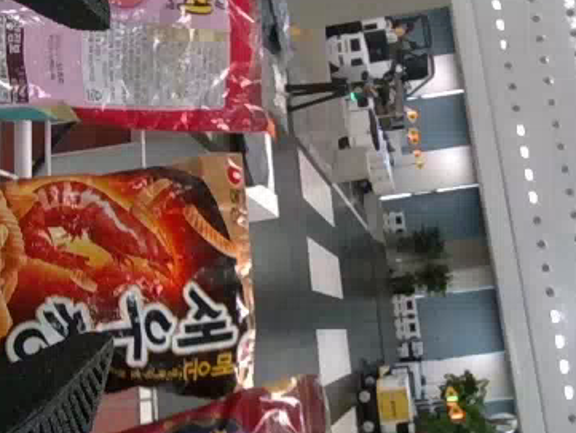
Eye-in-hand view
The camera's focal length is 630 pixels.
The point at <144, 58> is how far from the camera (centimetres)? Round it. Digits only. 43
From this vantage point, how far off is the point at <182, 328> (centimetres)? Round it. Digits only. 39
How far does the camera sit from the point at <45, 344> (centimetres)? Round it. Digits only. 36
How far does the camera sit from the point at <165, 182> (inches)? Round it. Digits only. 16
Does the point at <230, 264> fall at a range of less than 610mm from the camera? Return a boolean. True
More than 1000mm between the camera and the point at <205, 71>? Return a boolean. False
